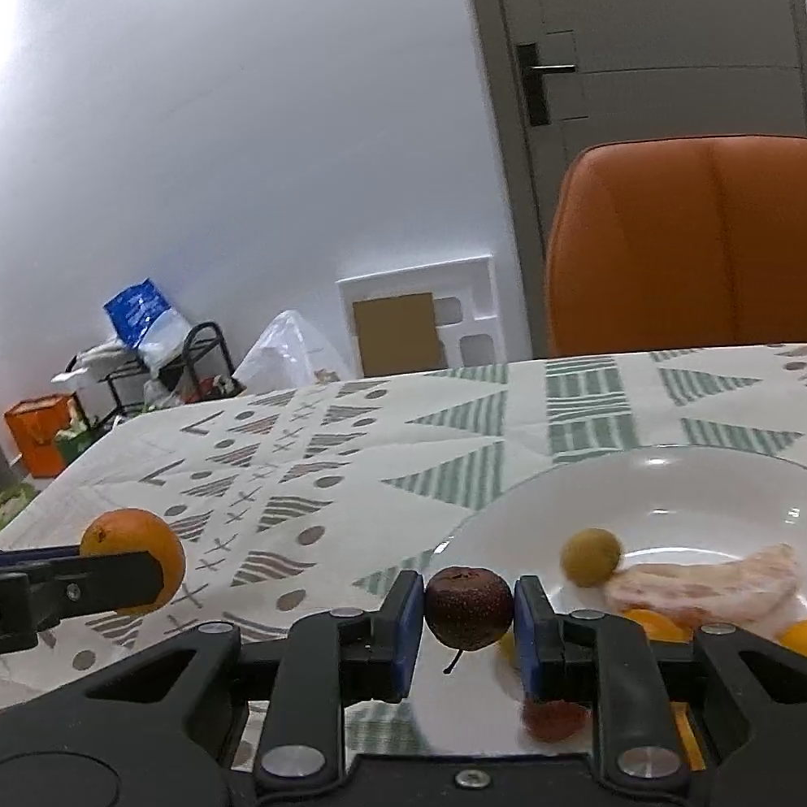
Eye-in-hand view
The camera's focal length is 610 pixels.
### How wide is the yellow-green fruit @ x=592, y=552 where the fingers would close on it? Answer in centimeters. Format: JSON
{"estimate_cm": 2.8}

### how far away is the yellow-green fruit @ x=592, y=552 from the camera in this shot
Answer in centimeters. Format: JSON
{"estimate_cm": 25.8}

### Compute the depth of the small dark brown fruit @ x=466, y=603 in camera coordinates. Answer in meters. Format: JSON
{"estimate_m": 0.126}

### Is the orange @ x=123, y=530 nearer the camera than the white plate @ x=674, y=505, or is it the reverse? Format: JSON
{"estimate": "orange"}

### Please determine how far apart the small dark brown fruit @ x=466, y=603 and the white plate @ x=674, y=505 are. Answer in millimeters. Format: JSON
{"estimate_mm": 183}

